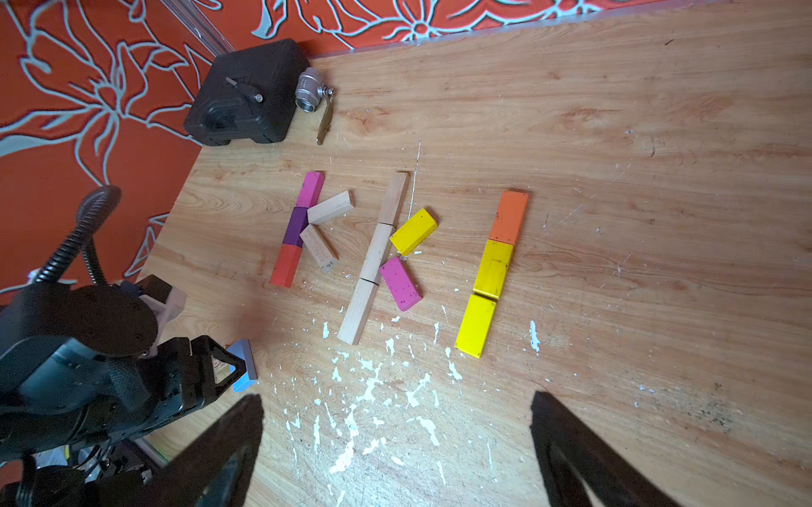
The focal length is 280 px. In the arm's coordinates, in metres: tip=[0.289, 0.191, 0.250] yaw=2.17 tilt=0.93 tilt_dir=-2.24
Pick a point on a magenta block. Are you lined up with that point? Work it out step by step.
Magenta block: at (407, 296)
Spot straight below the gripper: (482, 390)
Gap right in the picture ≈ -0.077 m
Gap up in the picture ≈ 0.095 m
Picture right, in the arm's axes = (cos(yaw), sin(yaw)) = (cos(2.17), sin(2.17)) = (-0.564, 0.826)
Picture up, in the arm's axes = (-sin(yaw), cos(yaw)) = (-0.826, -0.564)
Move = gap right * picture right + gap up * picture up = -0.077 * (-0.564, 0.826) + 0.095 * (-0.826, -0.564) = (-0.035, -0.117) m
Goal = tip + move = (0.289, 0.191) + (-0.035, -0.117) = (0.254, 0.074) m
Distance to move = sqrt((-0.035)^2 + (-0.117)^2) = 0.122 m
Lined up (within 0.02 m)? 0.122 >= 0.02, so no
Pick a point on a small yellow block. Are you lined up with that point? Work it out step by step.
Small yellow block: at (472, 335)
Spot straight below the gripper: (482, 390)
Gap right in the picture ≈ -0.004 m
Gap up in the picture ≈ 0.050 m
Picture right, in the arm's axes = (cos(yaw), sin(yaw)) = (cos(2.17), sin(2.17)) = (-0.564, 0.826)
Picture up, in the arm's axes = (-sin(yaw), cos(yaw)) = (-0.826, -0.564)
Move = gap right * picture right + gap up * picture up = -0.004 * (-0.564, 0.826) + 0.050 * (-0.826, -0.564) = (-0.039, -0.032) m
Goal = tip + move = (0.289, 0.191) + (-0.039, -0.032) = (0.250, 0.159) m
Distance to move = sqrt((-0.039)^2 + (-0.032)^2) = 0.050 m
Lined up (within 0.02 m)? 0.050 >= 0.02, so no
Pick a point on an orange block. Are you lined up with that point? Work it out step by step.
Orange block: at (506, 227)
Spot straight below the gripper: (482, 390)
Gap right in the picture ≈ 0.045 m
Gap up in the picture ≈ 0.160 m
Picture right, in the arm's axes = (cos(yaw), sin(yaw)) = (cos(2.17), sin(2.17)) = (-0.564, 0.826)
Picture up, in the arm's axes = (-sin(yaw), cos(yaw)) = (-0.826, -0.564)
Move = gap right * picture right + gap up * picture up = 0.045 * (-0.564, 0.826) + 0.160 * (-0.826, -0.564) = (-0.158, -0.053) m
Goal = tip + move = (0.289, 0.191) + (-0.158, -0.053) = (0.131, 0.138) m
Distance to move = sqrt((-0.158)^2 + (-0.053)^2) = 0.167 m
Lined up (within 0.02 m)? 0.167 >= 0.02, so no
